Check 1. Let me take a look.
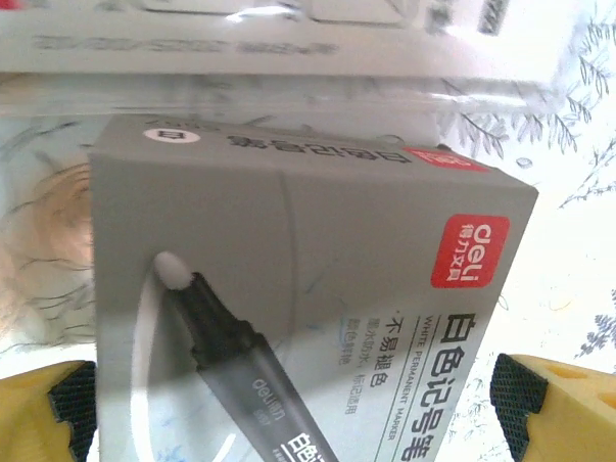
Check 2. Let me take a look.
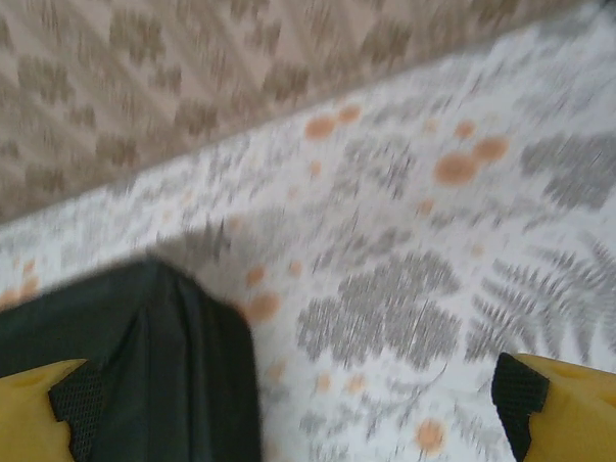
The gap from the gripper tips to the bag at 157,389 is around 239mm.
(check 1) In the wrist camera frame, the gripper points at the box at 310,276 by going up.
